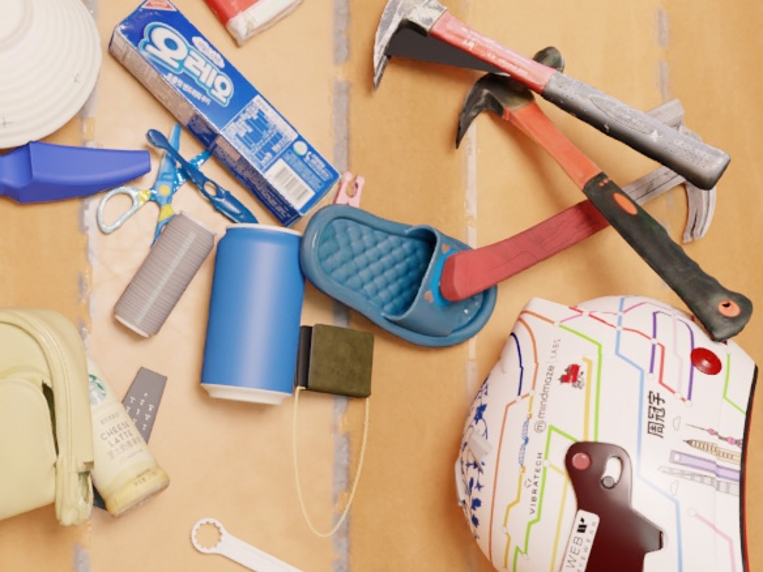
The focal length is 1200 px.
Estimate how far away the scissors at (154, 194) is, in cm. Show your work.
Opposite edges: (181, 133), (95, 224)
Physical size across the line of sight ~ 10.9 cm
Size in pixels = sqrt((181 - 95)**2 + (224 - 133)**2) = 125 px
Depth = focal length * physical size / size in pixels = 1200 * 10.9 / 125 = 104.6 cm
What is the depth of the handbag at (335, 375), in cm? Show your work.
Opposite edges: (333, 324), (325, 539)
Physical size across the line of sight ~ 18.5 cm
Size in pixels = sqrt((333 - 325)**2 + (539 - 324)**2) = 215 px
Depth = focal length * physical size / size in pixels = 1200 * 18.5 / 215 = 103.3 cm
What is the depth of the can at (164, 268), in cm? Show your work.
Opposite edges: (199, 223), (128, 330)
Physical size across the line of sight ~ 10.9 cm
Size in pixels = sqrt((199 - 128)**2 + (330 - 223)**2) = 128 px
Depth = focal length * physical size / size in pixels = 1200 * 10.9 / 128 = 102.2 cm
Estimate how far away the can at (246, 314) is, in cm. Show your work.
Opposite edges: (264, 225), (245, 402)
Physical size across the line of sight ~ 15.1 cm
Size in pixels = sqrt((264 - 245)**2 + (402 - 225)**2) = 178 px
Depth = focal length * physical size / size in pixels = 1200 * 15.1 / 178 = 101.8 cm
